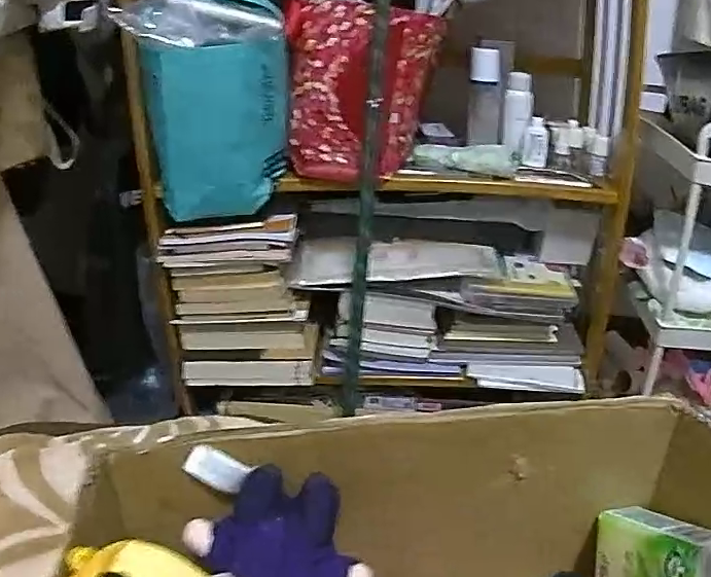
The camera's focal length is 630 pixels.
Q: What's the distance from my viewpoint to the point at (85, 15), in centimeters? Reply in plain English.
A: Close to 69.8 cm.
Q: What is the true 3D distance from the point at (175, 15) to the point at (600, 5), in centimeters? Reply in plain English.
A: Estimated: 67.3 cm.
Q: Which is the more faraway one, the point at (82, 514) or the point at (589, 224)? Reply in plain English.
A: It's the point at (589, 224).
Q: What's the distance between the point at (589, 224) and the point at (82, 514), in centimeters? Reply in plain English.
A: ~90.9 cm
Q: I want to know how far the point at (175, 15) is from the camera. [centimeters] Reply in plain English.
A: Approximately 73.7 cm.
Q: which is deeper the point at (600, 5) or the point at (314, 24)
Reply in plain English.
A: The point at (600, 5) is deeper.
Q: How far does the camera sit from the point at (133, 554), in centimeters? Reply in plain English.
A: Around 16.4 cm.
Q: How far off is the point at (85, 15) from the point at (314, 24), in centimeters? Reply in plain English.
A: Estimated: 29.2 cm.
